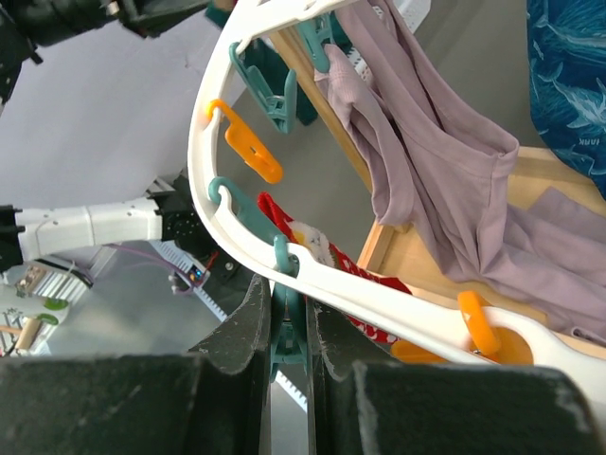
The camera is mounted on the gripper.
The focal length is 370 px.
Please give distance of the spot at [100, 176] from the teal clip at [288, 341]. Use millimeters. Digits only.
857

Please give distance of the spot at [501, 54] from the spot at [63, 51]. Use millimeters. Digits only.
785

Please give distance of the spot at [377, 424] from the spot at [167, 64]. Use millimeters. Digits only.
925

